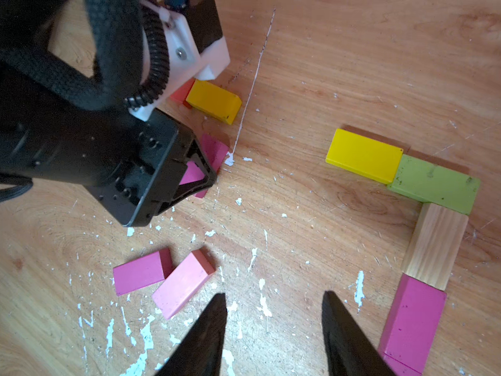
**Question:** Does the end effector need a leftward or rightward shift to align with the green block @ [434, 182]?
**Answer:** right

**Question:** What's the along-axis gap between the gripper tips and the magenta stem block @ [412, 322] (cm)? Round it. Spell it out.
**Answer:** four centimetres

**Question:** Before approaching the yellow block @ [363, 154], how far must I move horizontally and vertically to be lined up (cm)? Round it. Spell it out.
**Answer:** eight centimetres to the right, two centimetres up

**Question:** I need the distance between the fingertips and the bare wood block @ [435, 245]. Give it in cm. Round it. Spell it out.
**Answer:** fifteen centimetres

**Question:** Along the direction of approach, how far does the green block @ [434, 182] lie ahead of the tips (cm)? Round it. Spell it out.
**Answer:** ten centimetres

